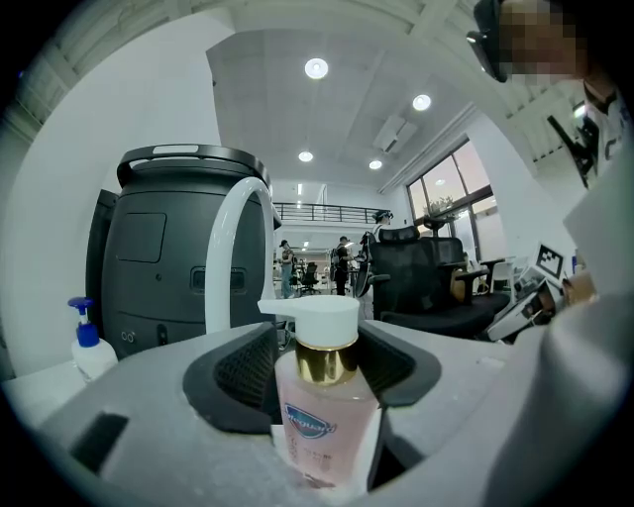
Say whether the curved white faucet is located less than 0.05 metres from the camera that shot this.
no

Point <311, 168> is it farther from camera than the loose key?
I can't find the loose key in this picture.

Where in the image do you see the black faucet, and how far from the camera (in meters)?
I can't find the black faucet in this picture.

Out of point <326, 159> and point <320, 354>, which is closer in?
point <320, 354>

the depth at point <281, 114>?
around 3.65 metres

